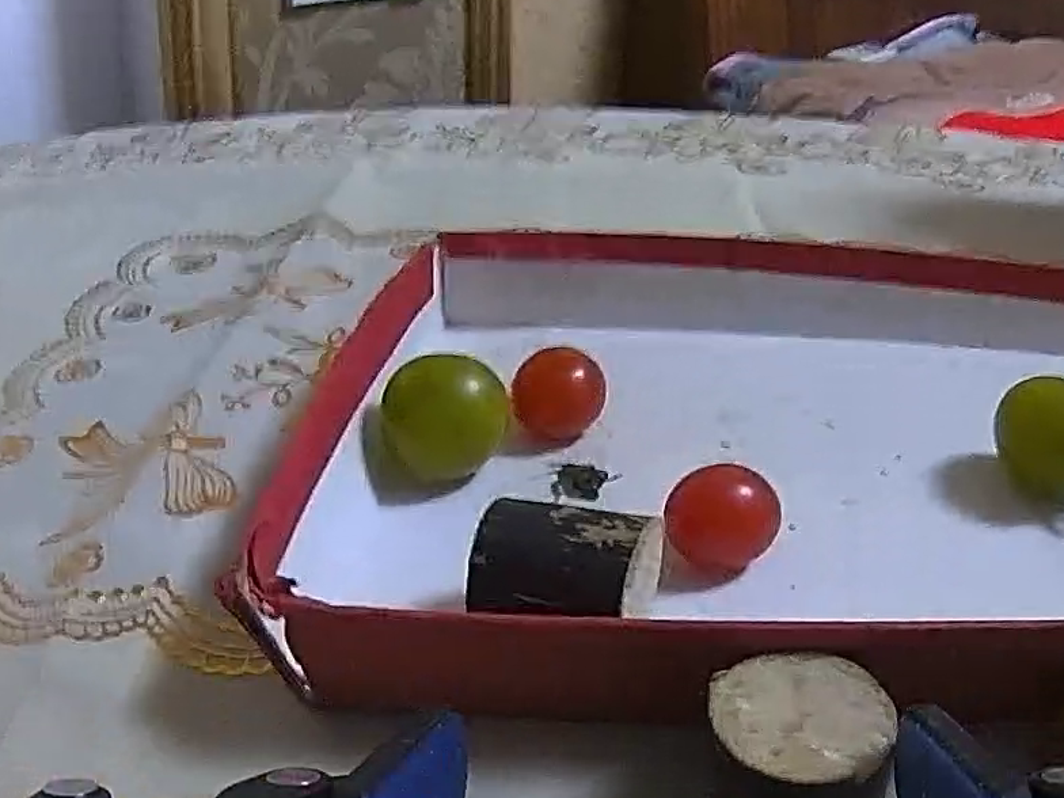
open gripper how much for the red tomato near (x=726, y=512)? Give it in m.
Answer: 0.027 m
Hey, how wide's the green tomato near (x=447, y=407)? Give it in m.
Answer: 0.033 m
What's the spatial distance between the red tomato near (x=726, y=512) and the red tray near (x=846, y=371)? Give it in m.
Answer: 0.119 m
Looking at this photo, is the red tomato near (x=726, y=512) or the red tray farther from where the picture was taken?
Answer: the red tray
